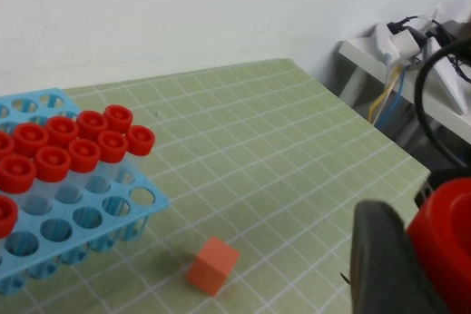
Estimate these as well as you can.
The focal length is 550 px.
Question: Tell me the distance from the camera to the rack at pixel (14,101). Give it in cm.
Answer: 57.7

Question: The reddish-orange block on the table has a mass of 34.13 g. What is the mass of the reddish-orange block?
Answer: 34.13 g

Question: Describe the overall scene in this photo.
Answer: A wood-grain table stands against a pale wall, with a blue rack holding rows of red round-topped items on the left and a small reddish-orange block near the middle. Dark gripper parts and a blurry red object fill the right edge. Some white and black equipment with wires is visible at the upper right.

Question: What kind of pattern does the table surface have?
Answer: Wood grain

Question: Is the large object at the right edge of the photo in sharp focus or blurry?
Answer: Blurry

